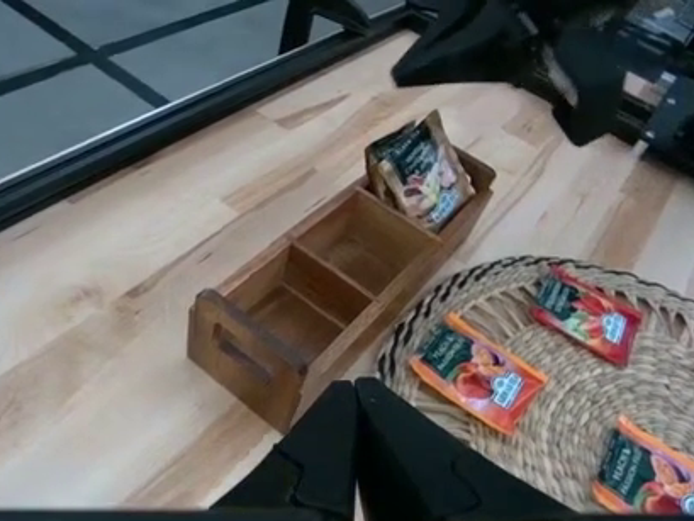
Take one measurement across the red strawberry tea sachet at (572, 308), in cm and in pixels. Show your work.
Physical span ≈ 7.5 cm
Edges: (539, 291), (634, 340)
Apparent span = √((634 − 539)² + (340 − 291)²) = 107 px
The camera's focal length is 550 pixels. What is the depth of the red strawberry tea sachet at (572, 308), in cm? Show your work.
Distance = focal length × physical span / apparent span = 550 × 7.5 / 107 = 38.6 cm
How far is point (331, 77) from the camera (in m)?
0.58
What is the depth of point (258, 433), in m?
0.31
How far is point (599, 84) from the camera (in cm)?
28.5
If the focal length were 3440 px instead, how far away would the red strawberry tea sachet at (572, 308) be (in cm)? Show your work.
Distance = focal length × physical span / apparent span = 3440 × 7.5 / 107 = 241.1 cm
